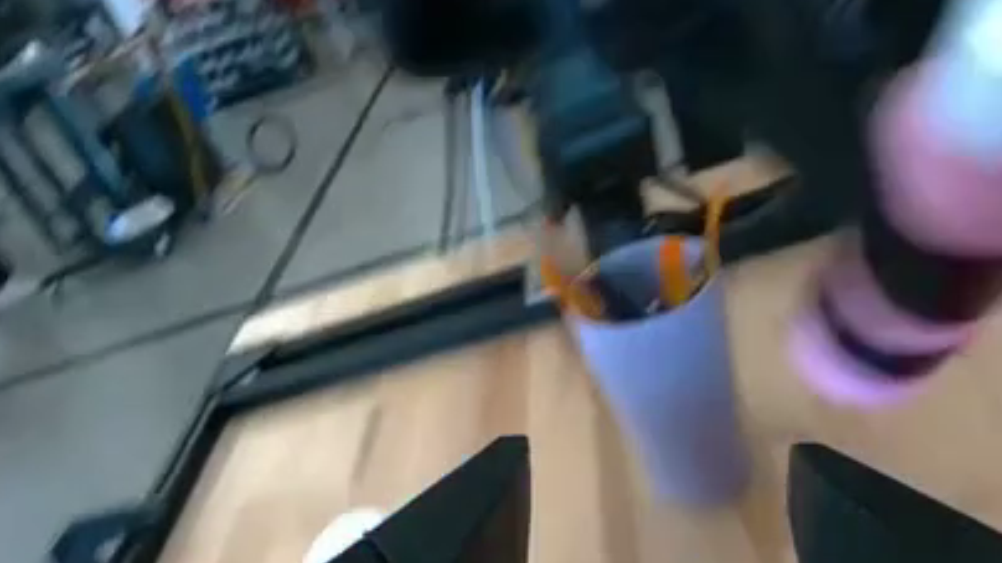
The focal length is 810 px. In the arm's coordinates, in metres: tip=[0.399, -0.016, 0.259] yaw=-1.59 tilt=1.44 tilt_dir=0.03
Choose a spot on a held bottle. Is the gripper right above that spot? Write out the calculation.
Held bottle: pixel (973, 152)
Going straight down, the gripper lands: below the image
Error right in the image ~ 0.055 m
Error up in the image ~ 0.025 m
Image right, in the arm's axes = (cos(yaw), sin(yaw)) = (cos(-1.59), sin(-1.59)) = (-0.019, -1.000)
Image up, in the arm's axes = (-sin(yaw), cos(yaw)) = (1.000, -0.019)
Move = error right * image right + error up * image up = 0.055 * (-0.019, -1.000) + 0.025 * (1.000, -0.019) = (0.024, -0.055) m
Target = tip + move = (0.399, -0.016) + (0.024, -0.055) = (0.423, -0.071) m
Length of the move = sqrt(0.024**2 + (-0.055)**2) = 0.060 m
Lined up (within 0.02 m)? 0.060 >= 0.02, so no
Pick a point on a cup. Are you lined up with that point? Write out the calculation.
Cup: pixel (668, 363)
Going straight down, the gripper lands: below the image
Error right in the image ~ -0.012 m
Error up in the image ~ 0.239 m
Image right, in the arm's axes = (cos(yaw), sin(yaw)) = (cos(-1.59), sin(-1.59)) = (-0.019, -1.000)
Image up, in the arm's axes = (-sin(yaw), cos(yaw)) = (1.000, -0.019)
Move = error right * image right + error up * image up = -0.012 * (-0.019, -1.000) + 0.239 * (1.000, -0.019) = (0.239, 0.007) m
Target = tip + move = (0.399, -0.016) + (0.239, 0.007) = (0.638, -0.009) m
Length of the move = sqrt(0.239**2 + 0.007**2) = 0.239 m
Lined up (within 0.02 m)? 0.239 >= 0.02, so no
